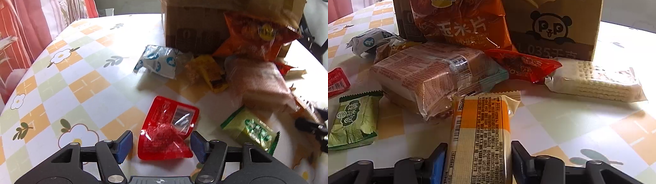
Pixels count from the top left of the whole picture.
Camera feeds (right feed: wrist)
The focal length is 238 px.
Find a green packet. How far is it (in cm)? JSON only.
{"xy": [353, 122], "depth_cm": 18.3}
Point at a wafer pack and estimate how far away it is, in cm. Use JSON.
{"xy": [594, 81], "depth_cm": 21.1}
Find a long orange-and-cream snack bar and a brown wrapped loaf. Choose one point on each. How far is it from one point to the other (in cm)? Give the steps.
Long orange-and-cream snack bar: at (480, 147), depth ≈ 12.0 cm
Brown wrapped loaf: at (432, 74), depth ≈ 18.9 cm
Offset across the image ≈ 5.7 cm
Depth offset = 18.9 − 12.0 = 6.9 cm
Distance = √(offset across the image² + depth offset²) = √(5.7² + 6.9²) = 8.9 cm
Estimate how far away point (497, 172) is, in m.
0.11
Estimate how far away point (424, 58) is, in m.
0.22
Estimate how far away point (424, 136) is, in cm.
18.9
